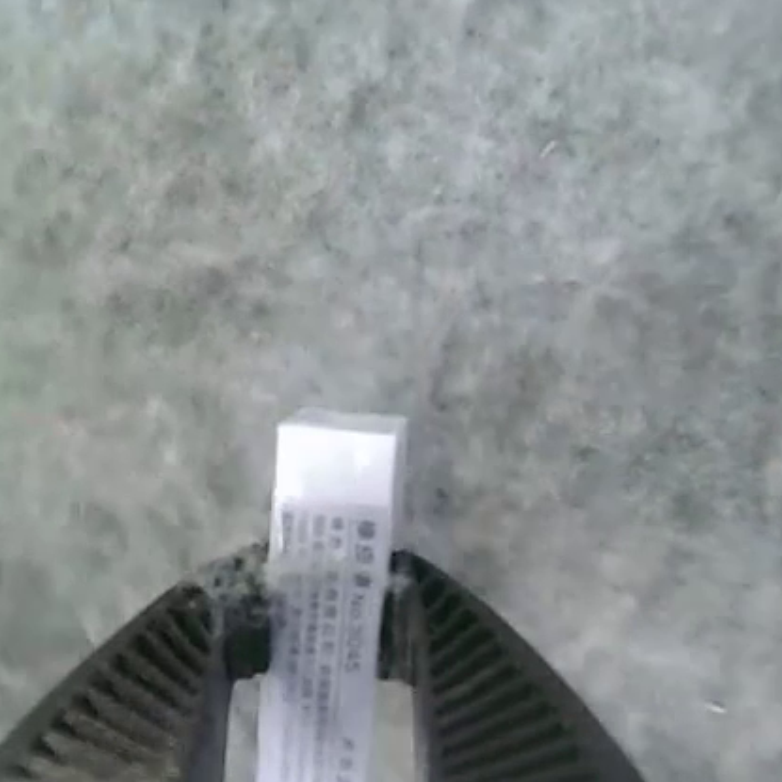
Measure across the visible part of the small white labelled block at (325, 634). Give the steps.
Real size ~ 1.6 cm
Edges: (269, 628), (378, 640)
Size in pixels = sqrt((378 - 269)**2 + (640 - 628)**2) = 110 px
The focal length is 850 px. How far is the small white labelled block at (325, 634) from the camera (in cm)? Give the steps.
Distance = focal length * real size / size in pixels = 850 * 1.6 / 110 = 12.4 cm
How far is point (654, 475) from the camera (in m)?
0.146
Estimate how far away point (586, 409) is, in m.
0.144
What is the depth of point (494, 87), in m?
0.136
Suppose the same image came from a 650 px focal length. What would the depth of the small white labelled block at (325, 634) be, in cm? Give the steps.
Distance = focal length * real size / size in pixels = 650 * 1.6 / 110 = 9.5 cm
